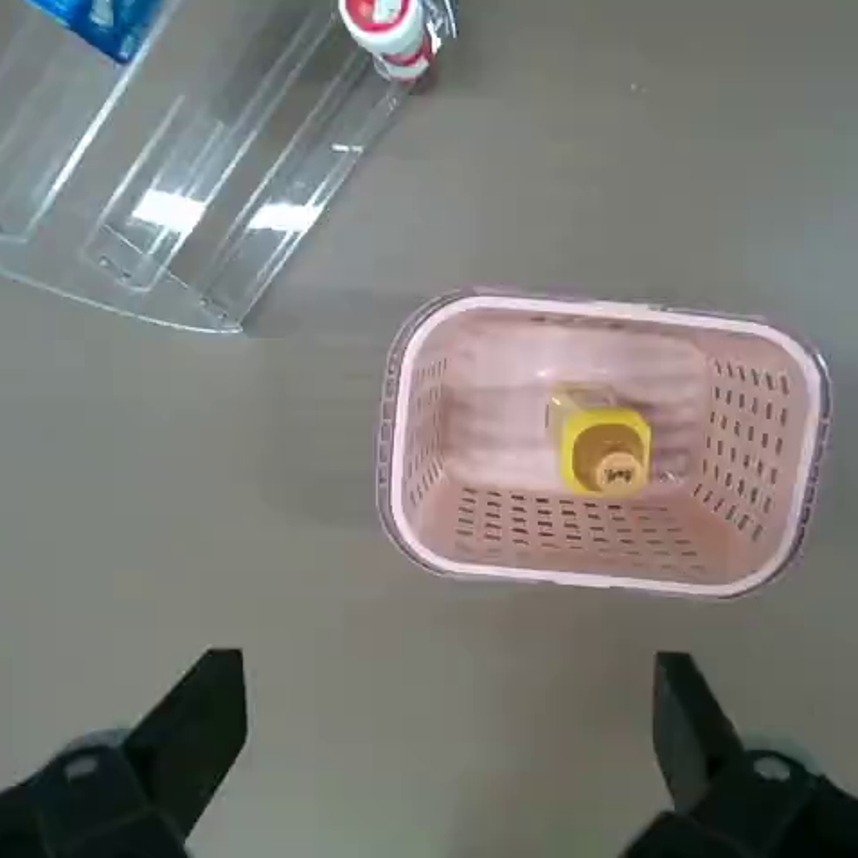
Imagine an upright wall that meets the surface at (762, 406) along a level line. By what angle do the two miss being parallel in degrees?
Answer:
6
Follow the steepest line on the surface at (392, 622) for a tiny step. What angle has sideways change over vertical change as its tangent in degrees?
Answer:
90
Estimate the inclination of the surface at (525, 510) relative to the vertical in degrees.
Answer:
6
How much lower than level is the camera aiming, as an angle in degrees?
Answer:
78
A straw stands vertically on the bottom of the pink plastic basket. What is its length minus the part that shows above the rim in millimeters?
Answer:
172
